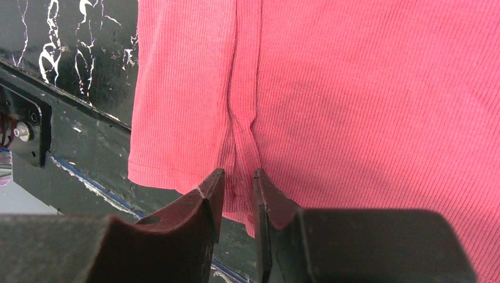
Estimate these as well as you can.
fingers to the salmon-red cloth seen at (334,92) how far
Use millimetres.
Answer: About 70 mm straight-line.
